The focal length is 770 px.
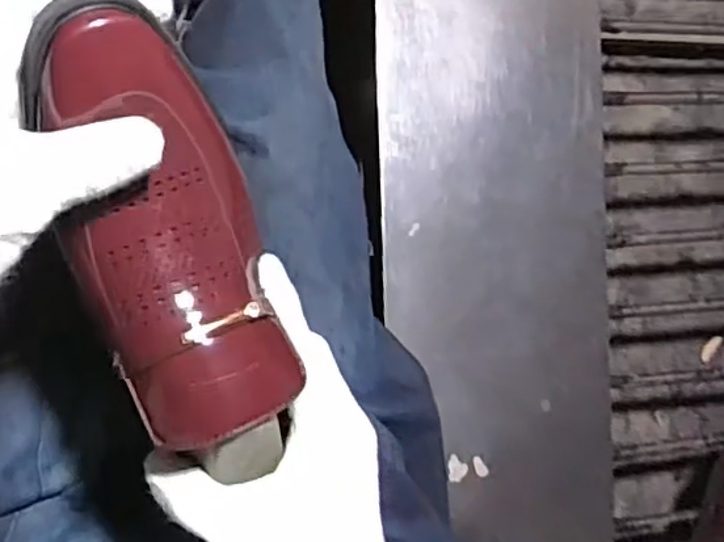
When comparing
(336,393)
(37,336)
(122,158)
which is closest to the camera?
(122,158)

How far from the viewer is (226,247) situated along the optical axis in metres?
0.35

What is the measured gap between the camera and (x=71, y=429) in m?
0.48

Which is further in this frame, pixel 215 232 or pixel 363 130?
pixel 363 130

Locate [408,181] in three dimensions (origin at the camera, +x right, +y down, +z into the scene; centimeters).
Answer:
(3.5, -7.6, 65.8)

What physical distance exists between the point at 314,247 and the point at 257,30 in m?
0.17

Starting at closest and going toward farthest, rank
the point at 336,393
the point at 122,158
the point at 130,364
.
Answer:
the point at 122,158
the point at 130,364
the point at 336,393

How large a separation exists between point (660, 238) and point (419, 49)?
0.30 meters

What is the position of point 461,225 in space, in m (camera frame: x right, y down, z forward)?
(0.079, -0.041, 0.680)

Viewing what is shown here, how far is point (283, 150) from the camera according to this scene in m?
0.52

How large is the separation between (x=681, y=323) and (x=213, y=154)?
0.78 metres

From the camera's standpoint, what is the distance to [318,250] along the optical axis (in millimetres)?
534

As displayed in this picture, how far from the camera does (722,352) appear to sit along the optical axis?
3.317 ft

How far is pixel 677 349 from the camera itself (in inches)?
36.72

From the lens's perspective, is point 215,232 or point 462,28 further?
point 462,28

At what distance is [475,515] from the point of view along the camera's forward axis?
67.8 cm

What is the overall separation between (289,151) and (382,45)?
16.9cm

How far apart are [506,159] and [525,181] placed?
2.7cm

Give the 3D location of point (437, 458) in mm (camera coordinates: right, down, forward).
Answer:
(54, 145, 629)

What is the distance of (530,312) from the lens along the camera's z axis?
701 millimetres

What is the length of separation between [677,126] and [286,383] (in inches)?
29.77

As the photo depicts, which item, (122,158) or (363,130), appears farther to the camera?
(363,130)

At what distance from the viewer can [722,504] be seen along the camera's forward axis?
79.6cm
